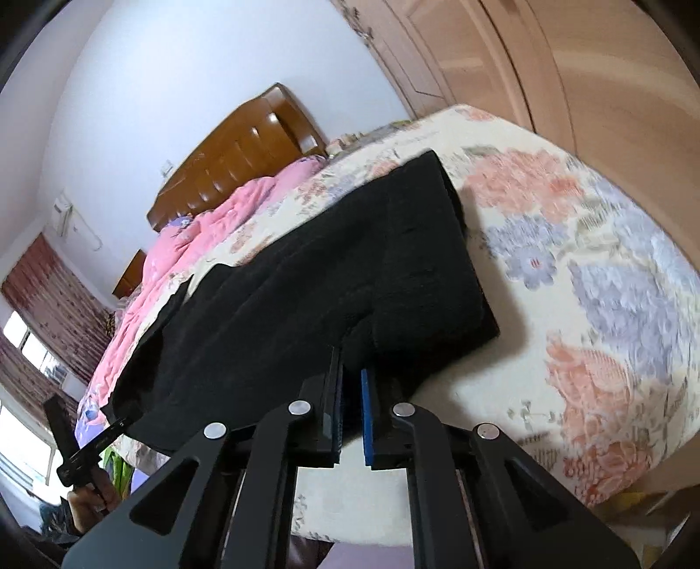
Query: Now find how far point (559,258) is from point (341,474). Answer in metres. Round it. Just the number.
Result: 0.2
Query: What's the depth to point (141,258)? Answer in metres. Round it. Just the number.
Result: 2.5
Query: Find the depth of point (505,116). Answer in metres. Round it. Just the number.
Result: 0.3
